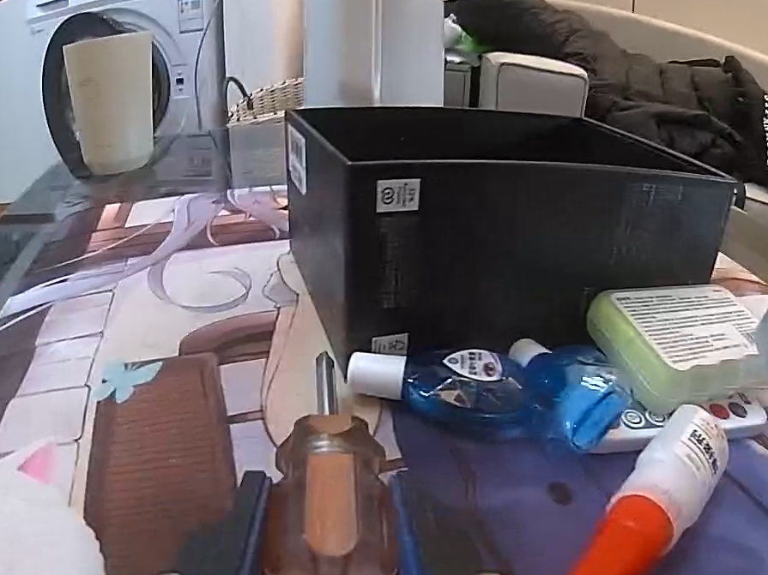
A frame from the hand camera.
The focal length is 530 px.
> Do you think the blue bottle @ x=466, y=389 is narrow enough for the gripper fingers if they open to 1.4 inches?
Yep
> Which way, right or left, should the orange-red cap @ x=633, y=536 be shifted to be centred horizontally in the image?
Left
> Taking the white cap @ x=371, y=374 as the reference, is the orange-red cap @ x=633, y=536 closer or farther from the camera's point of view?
Closer
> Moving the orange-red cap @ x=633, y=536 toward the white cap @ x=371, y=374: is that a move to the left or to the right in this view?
Left
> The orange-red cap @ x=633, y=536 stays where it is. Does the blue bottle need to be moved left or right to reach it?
Right
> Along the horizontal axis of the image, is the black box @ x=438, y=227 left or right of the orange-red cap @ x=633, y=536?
Left
